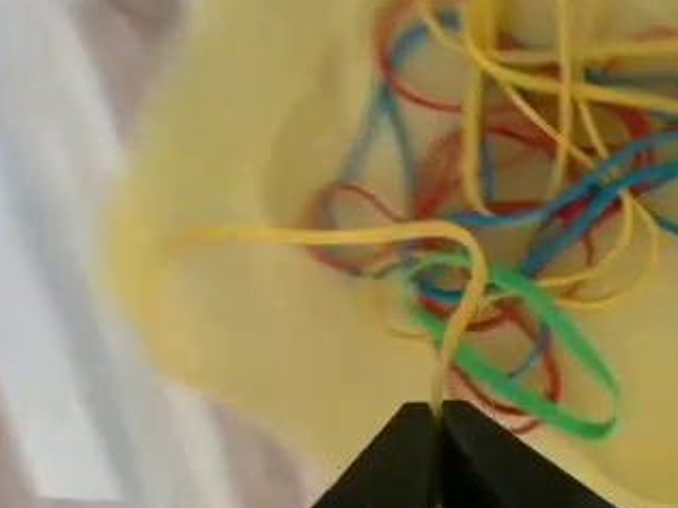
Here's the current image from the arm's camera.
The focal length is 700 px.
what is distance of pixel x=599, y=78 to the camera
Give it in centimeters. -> 17.3 centimeters
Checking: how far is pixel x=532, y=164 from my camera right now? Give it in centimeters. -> 18.6 centimeters
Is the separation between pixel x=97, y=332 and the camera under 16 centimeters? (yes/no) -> No
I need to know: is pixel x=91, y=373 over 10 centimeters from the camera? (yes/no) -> Yes
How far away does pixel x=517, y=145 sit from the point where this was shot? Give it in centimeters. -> 18.6 centimeters
